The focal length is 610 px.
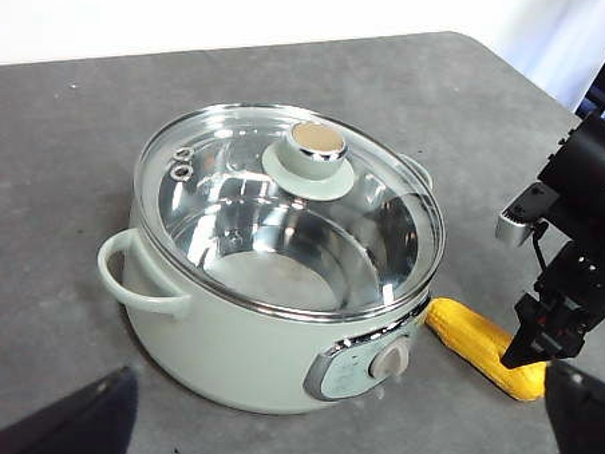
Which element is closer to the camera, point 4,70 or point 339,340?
point 339,340

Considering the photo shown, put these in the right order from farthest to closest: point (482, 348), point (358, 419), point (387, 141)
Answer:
point (387, 141)
point (482, 348)
point (358, 419)

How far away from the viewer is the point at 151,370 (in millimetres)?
494

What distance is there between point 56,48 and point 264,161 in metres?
0.461

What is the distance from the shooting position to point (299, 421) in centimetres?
48.7

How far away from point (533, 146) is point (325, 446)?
2.031 ft

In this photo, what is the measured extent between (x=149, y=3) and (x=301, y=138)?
472 millimetres

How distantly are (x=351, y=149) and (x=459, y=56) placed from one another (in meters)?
0.635

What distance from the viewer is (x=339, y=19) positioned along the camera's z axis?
3.286ft

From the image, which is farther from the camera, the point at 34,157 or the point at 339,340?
the point at 34,157

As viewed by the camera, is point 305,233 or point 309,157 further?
point 305,233

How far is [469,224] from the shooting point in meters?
0.729

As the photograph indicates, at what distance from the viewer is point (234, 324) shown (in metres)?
0.397

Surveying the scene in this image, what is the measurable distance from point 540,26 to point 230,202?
1063 mm

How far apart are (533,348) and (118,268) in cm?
37.3

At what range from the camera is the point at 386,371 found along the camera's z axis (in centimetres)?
44.8

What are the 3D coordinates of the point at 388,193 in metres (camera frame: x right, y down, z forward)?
(0.077, -0.030, 0.538)

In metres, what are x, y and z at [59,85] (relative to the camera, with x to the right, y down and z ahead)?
(-0.284, -0.166, 0.749)

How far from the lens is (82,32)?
784mm

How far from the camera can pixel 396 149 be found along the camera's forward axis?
2.675 feet

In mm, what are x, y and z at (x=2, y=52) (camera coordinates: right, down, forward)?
(-348, -202, 748)

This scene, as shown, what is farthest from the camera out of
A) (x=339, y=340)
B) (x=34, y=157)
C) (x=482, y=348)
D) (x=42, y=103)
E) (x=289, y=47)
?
(x=289, y=47)

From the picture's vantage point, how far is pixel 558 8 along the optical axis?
4.296ft
